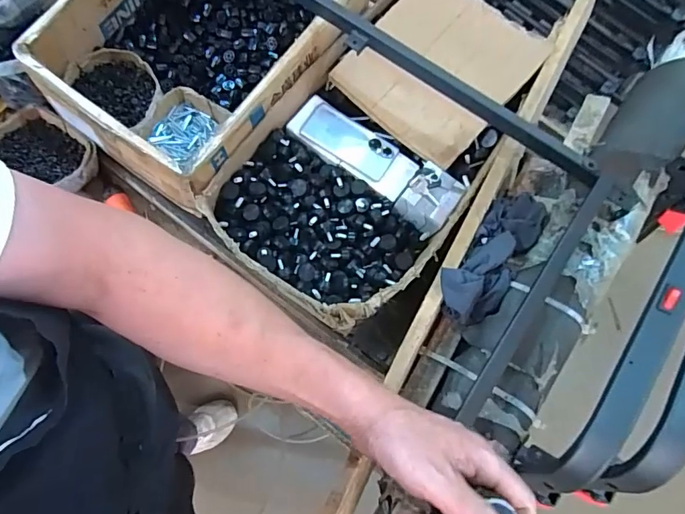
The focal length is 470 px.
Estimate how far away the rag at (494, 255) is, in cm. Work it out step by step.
Edges: (538, 200), (449, 315)
Actual span ≈ 20.6 cm
Span in pixels = sqrt((538 - 449)^2 + (315 - 200)^2) = 145 px
Distance = focal length * actual span / span in pixels = 470 * 20.6 / 145 = 66.8 cm
